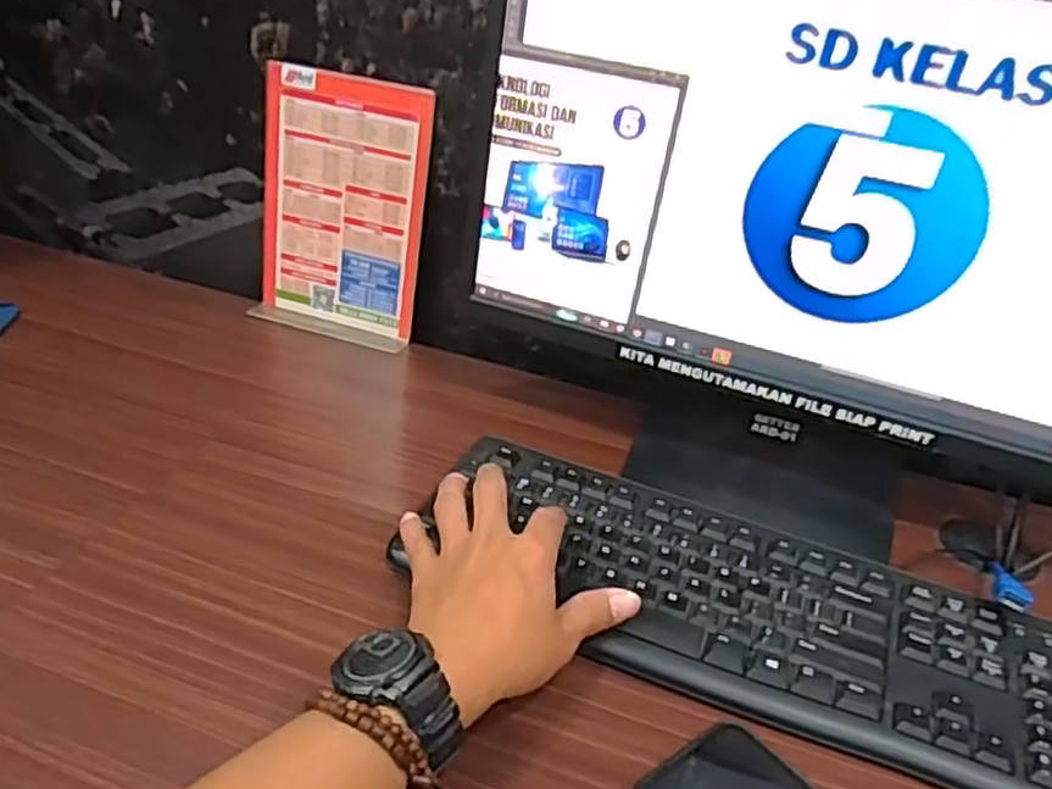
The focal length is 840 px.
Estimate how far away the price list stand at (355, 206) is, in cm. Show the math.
Opposite edges: (358, 76), (331, 337)
Real span ≈ 22.7 cm
Span in pixels = sqrt((358 - 331)^2 + (337 - 76)^2) = 262 px
Distance from the camera = focal length * real span / span in pixels = 840 * 22.7 / 262 = 72.8 cm
